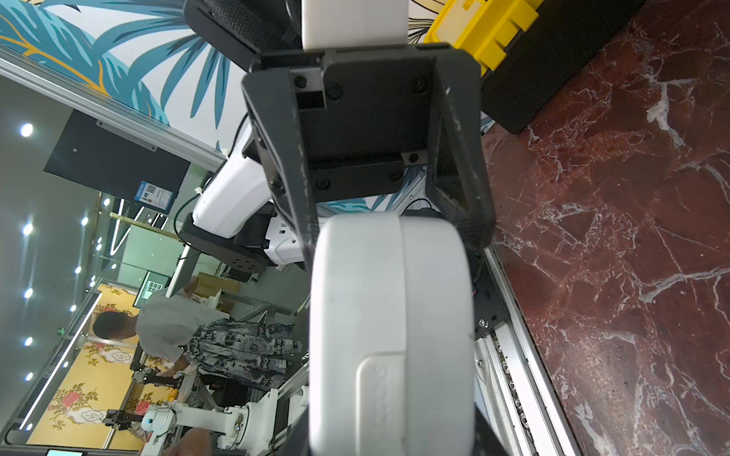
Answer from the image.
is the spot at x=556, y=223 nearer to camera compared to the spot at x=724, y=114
no
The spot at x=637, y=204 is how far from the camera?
333 millimetres
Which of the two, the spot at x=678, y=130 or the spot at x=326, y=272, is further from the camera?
the spot at x=678, y=130
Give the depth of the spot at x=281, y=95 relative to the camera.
128 millimetres
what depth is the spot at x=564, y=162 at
433 millimetres
